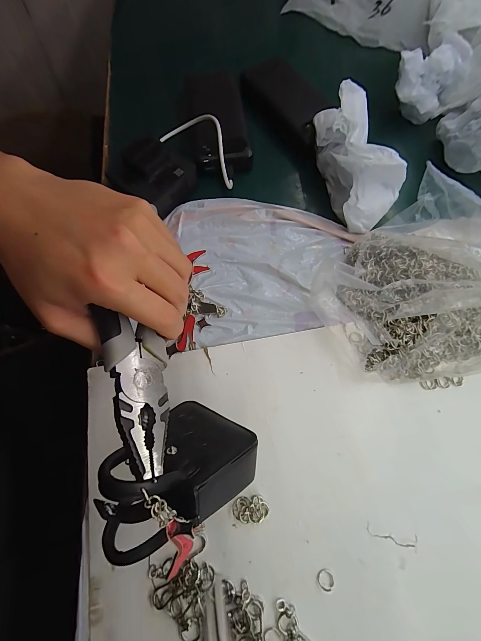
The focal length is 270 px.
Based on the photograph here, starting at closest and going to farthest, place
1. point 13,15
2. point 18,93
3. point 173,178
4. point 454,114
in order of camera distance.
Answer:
point 173,178 → point 454,114 → point 13,15 → point 18,93

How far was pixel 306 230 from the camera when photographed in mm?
314

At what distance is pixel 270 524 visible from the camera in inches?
9.05

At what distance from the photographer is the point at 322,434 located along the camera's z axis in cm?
25.2

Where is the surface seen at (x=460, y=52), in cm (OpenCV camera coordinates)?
(25.5, -31.1, 31.3)

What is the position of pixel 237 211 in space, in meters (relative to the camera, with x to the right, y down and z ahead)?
(-0.004, -0.129, 0.320)

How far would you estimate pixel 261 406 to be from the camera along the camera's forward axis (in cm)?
25.8

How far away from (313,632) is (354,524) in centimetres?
8.1

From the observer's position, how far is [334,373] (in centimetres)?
27.0

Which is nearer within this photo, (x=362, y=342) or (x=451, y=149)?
(x=362, y=342)

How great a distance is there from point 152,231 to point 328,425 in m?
0.224

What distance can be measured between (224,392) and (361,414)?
133mm

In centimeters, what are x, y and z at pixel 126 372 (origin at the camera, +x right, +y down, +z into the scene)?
(-6.5, 3.0, 15.5)

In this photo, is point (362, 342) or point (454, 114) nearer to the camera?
point (362, 342)

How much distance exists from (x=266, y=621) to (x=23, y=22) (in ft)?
3.928

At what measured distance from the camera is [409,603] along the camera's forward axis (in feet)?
0.701

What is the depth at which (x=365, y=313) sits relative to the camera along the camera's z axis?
11.01 inches

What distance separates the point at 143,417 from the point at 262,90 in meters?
0.456

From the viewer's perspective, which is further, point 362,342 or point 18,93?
point 18,93

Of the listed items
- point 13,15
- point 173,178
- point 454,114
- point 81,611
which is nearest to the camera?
point 81,611

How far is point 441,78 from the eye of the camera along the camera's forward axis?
33.2 centimetres

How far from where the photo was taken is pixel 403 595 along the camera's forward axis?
0.216m

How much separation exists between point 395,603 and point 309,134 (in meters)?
0.475
